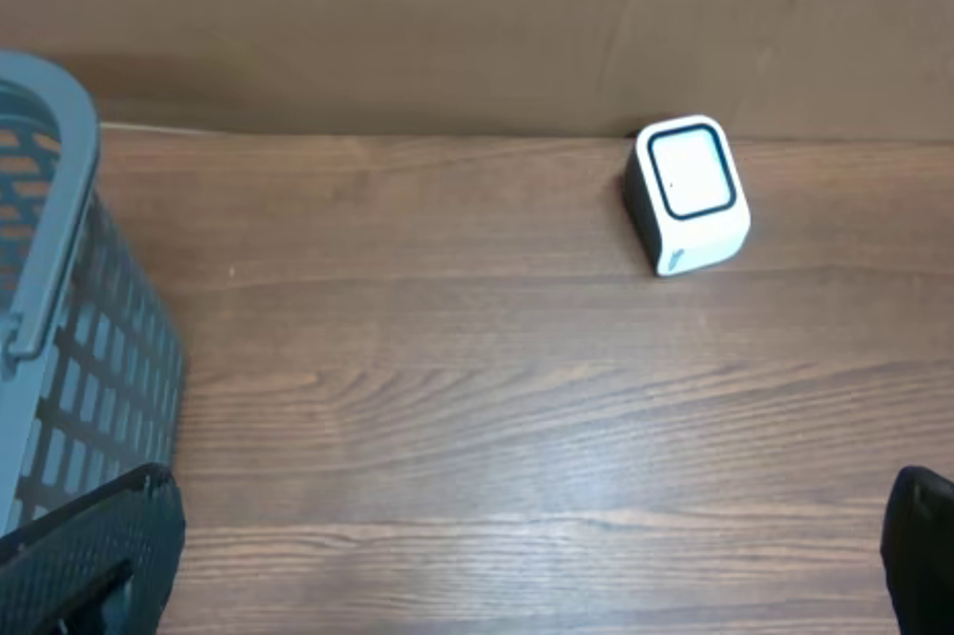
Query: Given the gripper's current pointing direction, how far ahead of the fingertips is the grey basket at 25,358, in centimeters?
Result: 17.6 centimeters
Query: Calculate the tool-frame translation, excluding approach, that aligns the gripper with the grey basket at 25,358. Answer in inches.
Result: left by 8.8 inches and down by 3.7 inches
